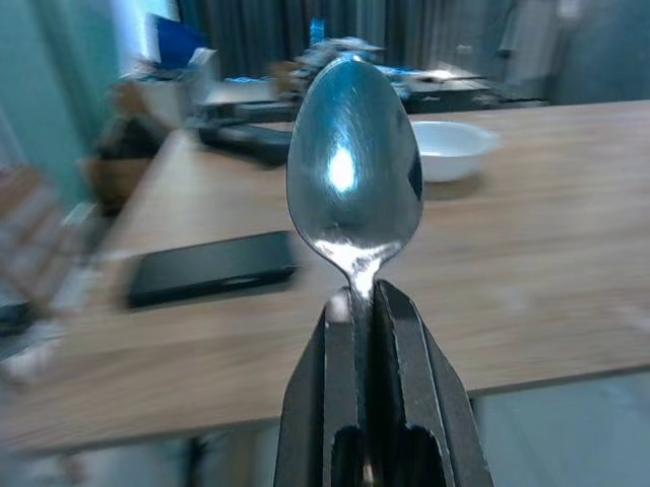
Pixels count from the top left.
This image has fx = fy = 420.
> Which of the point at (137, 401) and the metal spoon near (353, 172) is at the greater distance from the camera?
the point at (137, 401)
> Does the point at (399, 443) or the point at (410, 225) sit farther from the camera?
the point at (410, 225)
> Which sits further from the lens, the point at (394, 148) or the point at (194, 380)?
the point at (194, 380)
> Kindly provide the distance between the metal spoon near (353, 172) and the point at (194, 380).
~20.0cm
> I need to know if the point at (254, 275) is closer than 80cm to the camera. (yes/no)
yes
